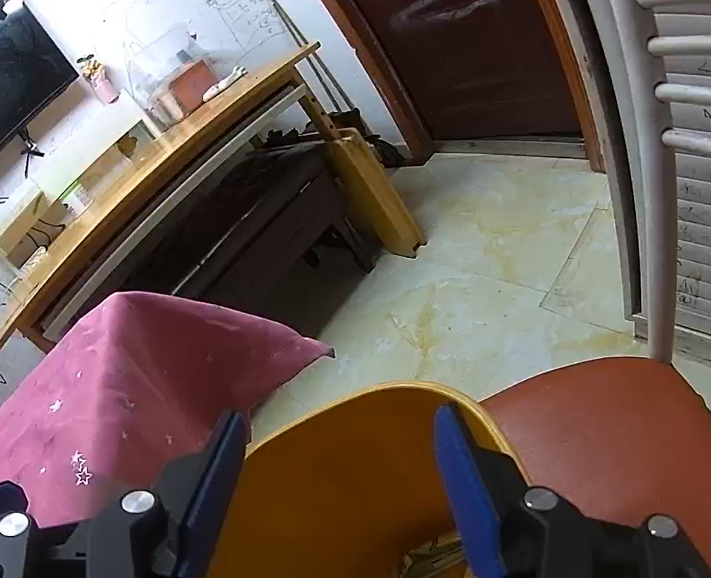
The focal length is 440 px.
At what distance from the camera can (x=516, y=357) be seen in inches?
38.68

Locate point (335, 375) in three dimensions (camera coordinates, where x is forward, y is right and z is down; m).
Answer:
(1.230, -0.055, 0.247)

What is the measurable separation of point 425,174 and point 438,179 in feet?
0.313

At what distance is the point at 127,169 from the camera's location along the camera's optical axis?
130.7 centimetres

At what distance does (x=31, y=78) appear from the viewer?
1.058 meters

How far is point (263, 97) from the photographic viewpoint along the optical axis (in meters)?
1.036

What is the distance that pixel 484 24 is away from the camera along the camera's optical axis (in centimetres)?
124.4

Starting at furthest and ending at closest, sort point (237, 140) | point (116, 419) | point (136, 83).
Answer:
point (136, 83), point (237, 140), point (116, 419)

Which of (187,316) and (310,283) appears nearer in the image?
(187,316)

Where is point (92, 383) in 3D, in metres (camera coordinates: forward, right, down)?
(0.245, -0.173, 0.061)

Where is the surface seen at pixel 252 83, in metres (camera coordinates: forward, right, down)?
(1.052, -0.268, -0.552)

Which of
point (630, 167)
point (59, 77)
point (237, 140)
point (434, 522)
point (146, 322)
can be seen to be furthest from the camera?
point (59, 77)

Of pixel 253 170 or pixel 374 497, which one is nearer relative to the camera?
pixel 374 497

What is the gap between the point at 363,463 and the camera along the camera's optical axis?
31.4 centimetres

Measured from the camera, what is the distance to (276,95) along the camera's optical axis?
3.518 ft

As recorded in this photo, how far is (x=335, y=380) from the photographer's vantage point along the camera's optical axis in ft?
4.003

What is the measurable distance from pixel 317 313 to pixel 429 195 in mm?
638

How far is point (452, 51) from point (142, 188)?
1.182 m

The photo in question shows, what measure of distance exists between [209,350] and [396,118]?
1625 mm

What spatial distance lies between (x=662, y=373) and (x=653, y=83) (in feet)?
0.972

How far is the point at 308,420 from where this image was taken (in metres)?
0.289

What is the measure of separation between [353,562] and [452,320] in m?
0.874

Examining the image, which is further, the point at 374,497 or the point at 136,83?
the point at 136,83
